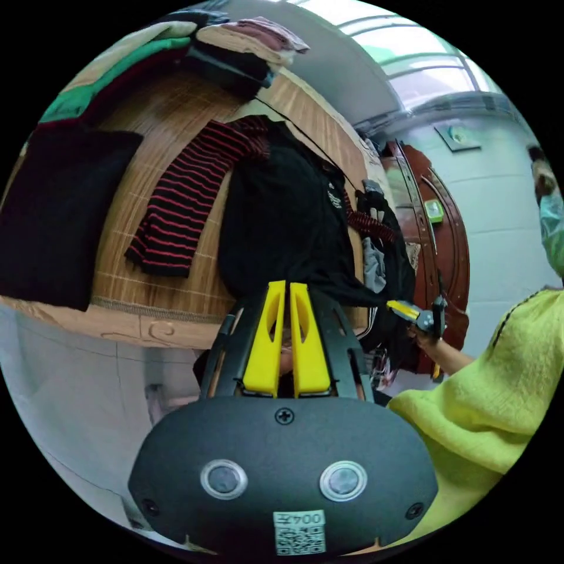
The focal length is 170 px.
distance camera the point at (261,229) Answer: 436 mm
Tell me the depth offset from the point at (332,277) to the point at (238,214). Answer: -201 mm
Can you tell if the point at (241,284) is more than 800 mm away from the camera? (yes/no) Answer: no
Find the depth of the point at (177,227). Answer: 288 mm
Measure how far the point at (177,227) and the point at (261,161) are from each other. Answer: 322 mm
